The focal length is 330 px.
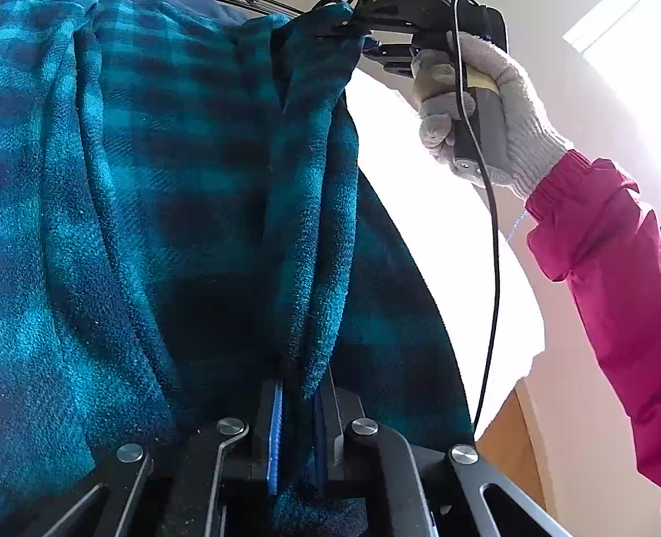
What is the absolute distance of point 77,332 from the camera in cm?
8.4

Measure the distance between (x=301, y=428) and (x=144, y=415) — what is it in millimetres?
54

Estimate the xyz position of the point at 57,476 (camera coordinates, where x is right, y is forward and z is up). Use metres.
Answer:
(-0.081, 0.056, -0.064)

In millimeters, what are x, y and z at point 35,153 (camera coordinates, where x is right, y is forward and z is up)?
(-130, 93, 54)

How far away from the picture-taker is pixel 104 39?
0.160 meters

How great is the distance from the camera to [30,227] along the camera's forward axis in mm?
86

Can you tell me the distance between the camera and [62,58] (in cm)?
11.2

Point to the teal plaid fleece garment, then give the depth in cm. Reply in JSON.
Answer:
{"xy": [30, 242], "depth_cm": 8.4}

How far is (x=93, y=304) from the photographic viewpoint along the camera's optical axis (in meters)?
0.090

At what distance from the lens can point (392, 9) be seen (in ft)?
0.672

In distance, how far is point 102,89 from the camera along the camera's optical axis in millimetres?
142

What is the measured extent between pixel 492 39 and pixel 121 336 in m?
0.306

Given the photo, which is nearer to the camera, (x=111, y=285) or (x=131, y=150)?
(x=111, y=285)

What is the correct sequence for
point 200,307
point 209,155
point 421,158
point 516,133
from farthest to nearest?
point 421,158 > point 516,133 > point 209,155 > point 200,307

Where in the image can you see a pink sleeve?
[638, 316]

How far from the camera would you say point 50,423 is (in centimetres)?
6.4

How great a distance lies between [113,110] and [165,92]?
46mm

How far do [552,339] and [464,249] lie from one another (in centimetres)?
81.9

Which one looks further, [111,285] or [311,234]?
[311,234]
